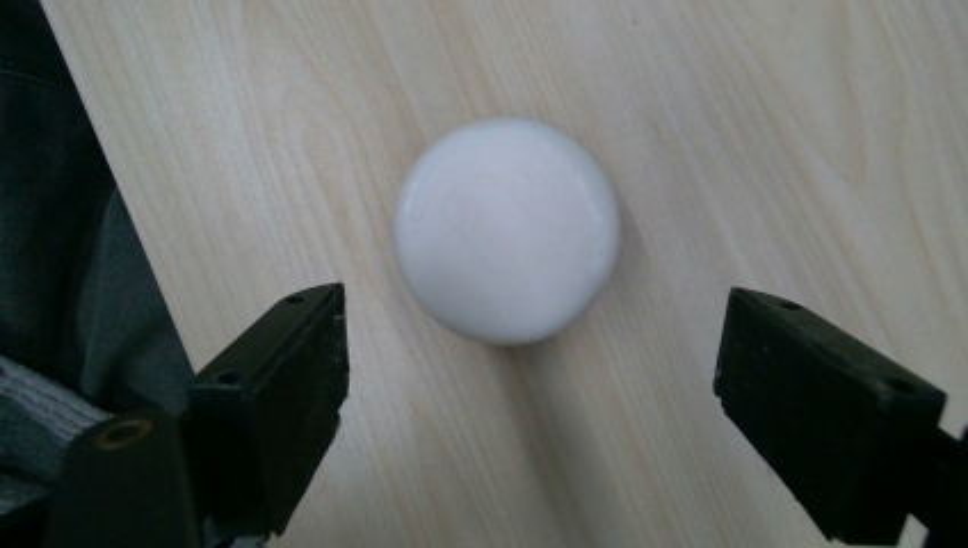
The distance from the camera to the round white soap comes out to 5.5 inches.
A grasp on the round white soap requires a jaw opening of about 2.5 inches.
